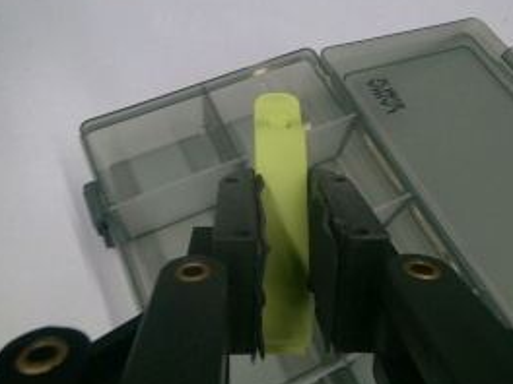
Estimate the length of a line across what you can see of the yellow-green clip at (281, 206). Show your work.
Actual size ≈ 5.6 cm
Edges: (277, 93), (288, 353)
Apparent size = √((288 - 277)² + (353 - 93)²) = 260 px
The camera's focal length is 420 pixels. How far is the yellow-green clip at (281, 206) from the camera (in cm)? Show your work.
Depth = focal length × actual size / apparent size = 420 × 5.6 / 260 = 9.0 cm
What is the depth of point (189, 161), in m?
0.242
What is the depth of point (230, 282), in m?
0.073
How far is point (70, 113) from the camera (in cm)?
25.6
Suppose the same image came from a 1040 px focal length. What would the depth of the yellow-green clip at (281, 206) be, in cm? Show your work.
Depth = focal length × actual size / apparent size = 1040 × 5.6 / 260 = 22.4 cm
